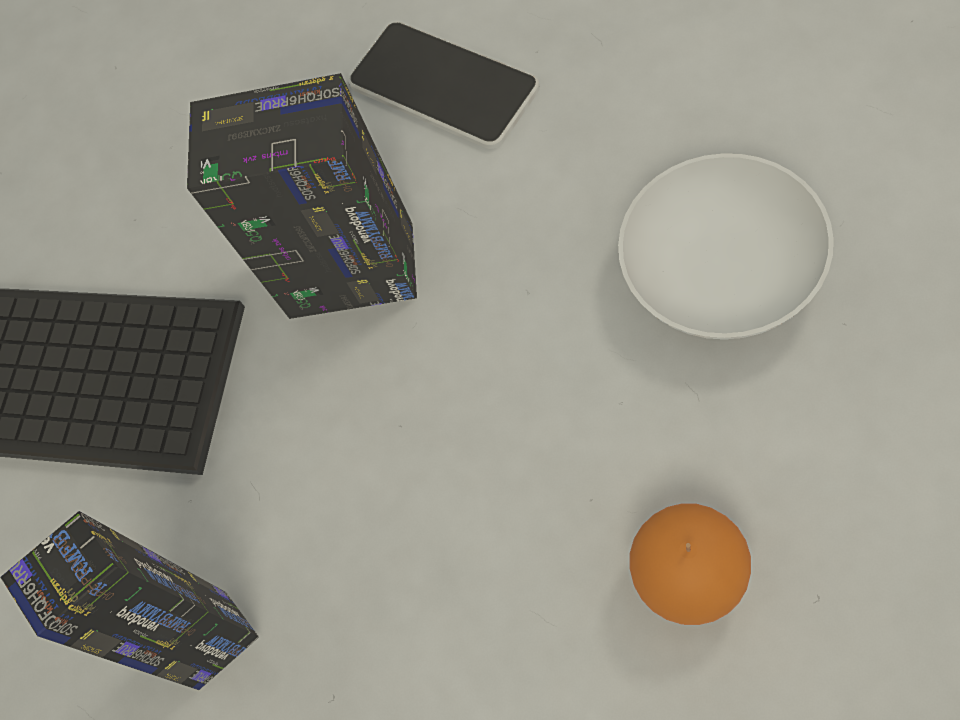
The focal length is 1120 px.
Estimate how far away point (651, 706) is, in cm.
66.1
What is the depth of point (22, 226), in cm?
89.9
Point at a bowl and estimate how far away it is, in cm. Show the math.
Location: (725, 246)
Opposite edges: (655, 316), (796, 175)
Apparent span = sqrt((796 - 655)^2 + (316 - 175)^2) = 199 px
True span: about 13.3 cm
Distance from the camera = focal length * true span / apparent span = 1120 * 13.3 / 199 = 74.9 cm
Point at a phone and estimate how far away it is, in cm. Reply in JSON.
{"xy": [444, 84], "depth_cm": 86.6}
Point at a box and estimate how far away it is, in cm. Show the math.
Location: (127, 604)
Opposite edges: (101, 657), (158, 555)
Apparent span = sqrt((158 - 101)^2 + (657 - 555)^2) = 117 px
True span: about 6.2 cm
Distance from the camera = focal length * true span / apparent span = 1120 * 6.2 / 117 = 59.4 cm
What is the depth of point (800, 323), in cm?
74.0
